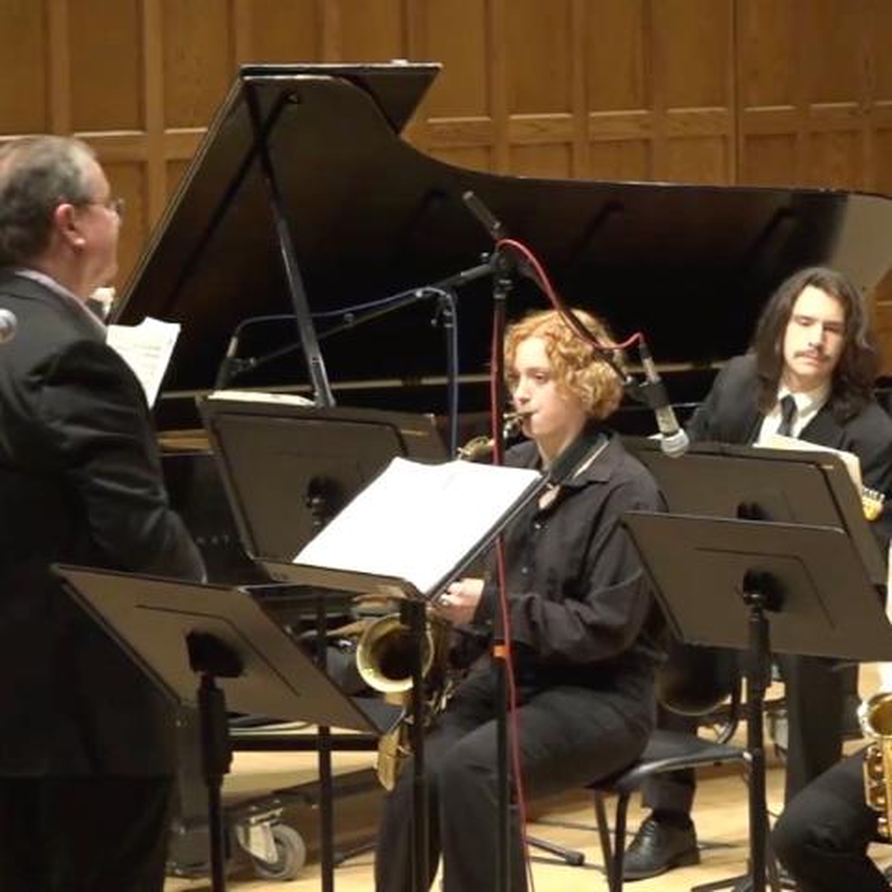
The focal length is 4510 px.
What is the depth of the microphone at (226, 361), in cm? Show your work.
Edges: (239, 333), (220, 389)
True size across the view ≈ 15.3 cm
Size in the image = √((239 - 220)² + (389 - 333)²) = 59 px
Distance from the camera = focal length · true size / size in the image = 4510 · 15.3 / 59 = 1169.5 cm
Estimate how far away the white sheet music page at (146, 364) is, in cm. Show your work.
Edges: (150, 317), (150, 407)
True size across the view ≈ 21.6 cm
Size in the image = 407 - 317 = 90 px
Distance from the camera = focal length · true size / size in the image = 4510 · 21.6 / 90 = 1082.4 cm
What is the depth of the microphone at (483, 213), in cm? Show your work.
Edges: (465, 191), (503, 239)
True size across the view ≈ 11.8 cm
Size in the image = √((503 - 465)² + (239 - 191)²) = 61 px
Distance from the camera = focal length · true size / size in the image = 4510 · 11.8 / 61 = 872.4 cm
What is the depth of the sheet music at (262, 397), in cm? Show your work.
Edges: (209, 394), (314, 401)
True size across the view ≈ 26.6 cm
Size in the image = √((314 - 209)² + (401 - 394)²) = 105 px
Distance from the camera = focal length · true size / size in the image = 4510 · 26.6 / 105 = 1142.5 cm
